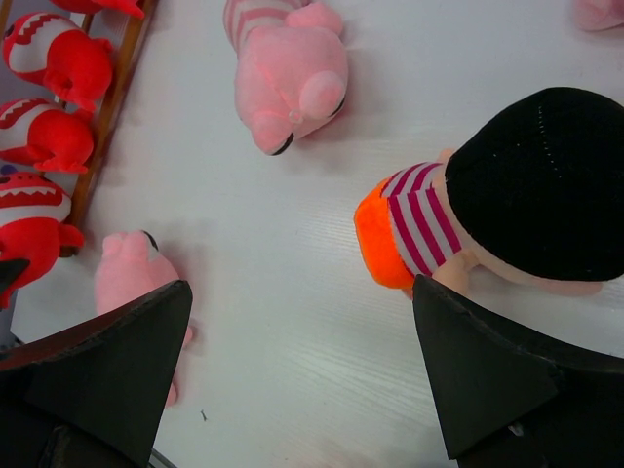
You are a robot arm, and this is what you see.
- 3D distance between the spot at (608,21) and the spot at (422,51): 0.13 metres.
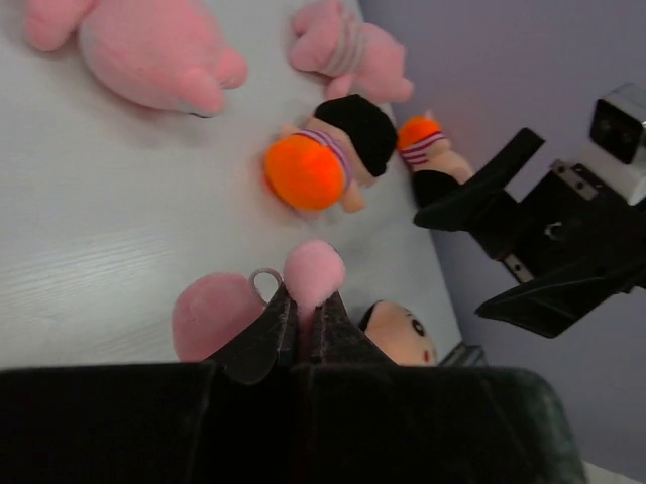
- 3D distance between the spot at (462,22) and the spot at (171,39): 0.55 metres.
